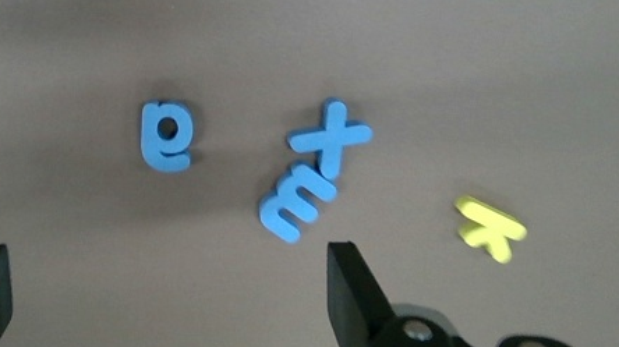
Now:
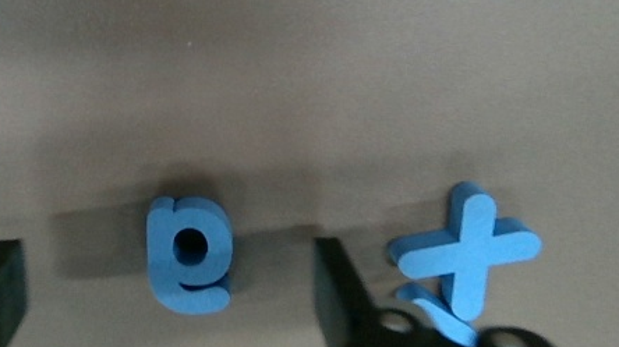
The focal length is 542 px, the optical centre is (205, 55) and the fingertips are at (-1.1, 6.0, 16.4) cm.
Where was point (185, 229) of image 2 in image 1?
[164, 117]
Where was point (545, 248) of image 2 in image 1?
[374, 135]
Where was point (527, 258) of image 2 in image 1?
[364, 141]
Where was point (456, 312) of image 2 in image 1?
[324, 174]
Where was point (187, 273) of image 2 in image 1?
[165, 145]
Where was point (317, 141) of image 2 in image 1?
[245, 70]
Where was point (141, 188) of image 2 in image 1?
[138, 94]
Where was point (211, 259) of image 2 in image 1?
[179, 137]
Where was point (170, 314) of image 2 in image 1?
[154, 172]
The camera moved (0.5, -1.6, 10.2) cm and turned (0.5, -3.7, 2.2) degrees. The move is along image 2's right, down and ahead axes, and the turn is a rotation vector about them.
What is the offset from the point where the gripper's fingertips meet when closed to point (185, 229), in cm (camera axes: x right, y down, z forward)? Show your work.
Match in image 1: (164, 117)
Lens distortion: small
With the camera's turn undone = (164, 117) rotated by (-0.5, 3.7, -2.2) degrees = (202, 122)
Parallax in y = 122 − 229 = -107 px
Pixels from centre = 122 − 55 = 67 px
Depth = (focal length × move down − pixels from centre × move ahead) ÷ parallax = (542 × (-1.6) − 67 × 10.2) ÷ (-107) = (-867.2 − 683.4) ÷ (-107) = -1550.6 ÷ (-107) = 14.5 cm
Right of the camera = (x − centre x) × depth ÷ focal length = (185 − 205) × 14.5 ÷ 542 = -0.5 cm
Down from the camera = (y − centre y) × depth ÷ focal length = (229 − 55) × 14.5 ÷ 542 = 4.7 cm
Offset = (right, down, depth) − fingertips = (-0.5, 4.7, 14.5) − (-1.1, 6.0, 16.4) = (0.6, -1.3, -1.9) cm
Between the fingers? maybe
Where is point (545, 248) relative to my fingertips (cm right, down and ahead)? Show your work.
Match in image 1: (374, 135)
Lens distortion: small
With the camera's turn undone = (374, 135) rotated by (-0.5, 3.7, -2.2) degrees = (417, 134)
Parallax in x = 417 − 545 = -128 px
Pixels from centre = 417 − 205 = 212 px
Depth = (focal length × move right − pixels from centre × move ahead) ÷ parallax = (542 × 0.5 − 212 × 10.2) ÷ (-128) = (271 − 2162.4) ÷ (-128) = -1891.4 ÷ (-128) = 14.8 cm
Right of the camera ≈ 9.4 cm
Down from the camera ≈ 5.4 cm
Offset = (right, down, depth) − fingertips = (9.4, 5.4, 14.8) − (-1.1, 6.0, 16.4) = (10.5, -0.6, -1.6) cm
Between the fingers? no
